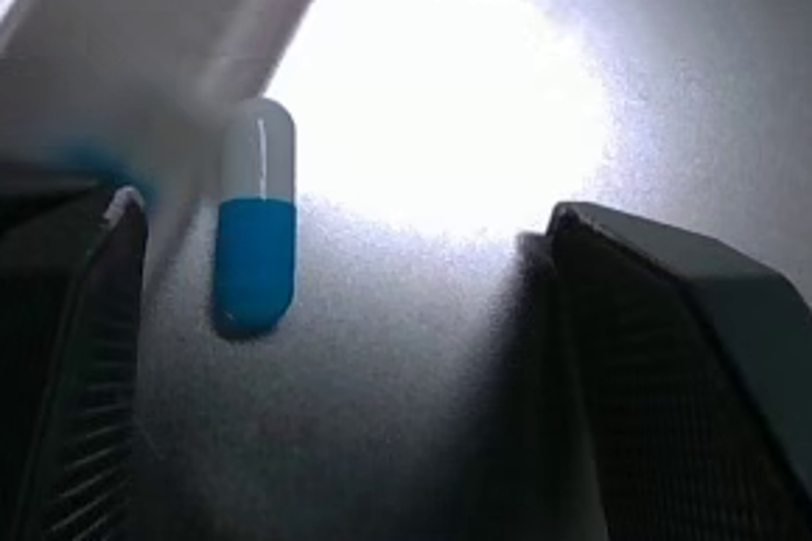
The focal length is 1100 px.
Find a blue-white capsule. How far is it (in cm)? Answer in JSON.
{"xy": [256, 214], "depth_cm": 10.2}
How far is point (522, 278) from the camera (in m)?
0.107
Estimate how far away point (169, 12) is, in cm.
9.9
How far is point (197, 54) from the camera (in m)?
0.106
